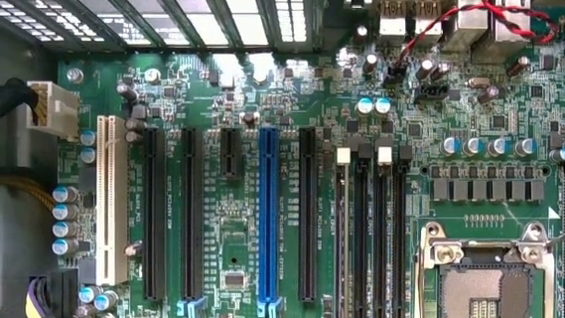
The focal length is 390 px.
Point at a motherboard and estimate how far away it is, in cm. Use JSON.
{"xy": [263, 209], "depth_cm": 20.4}
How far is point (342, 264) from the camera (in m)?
0.21
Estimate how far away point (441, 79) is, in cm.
21.1
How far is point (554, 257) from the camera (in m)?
0.21
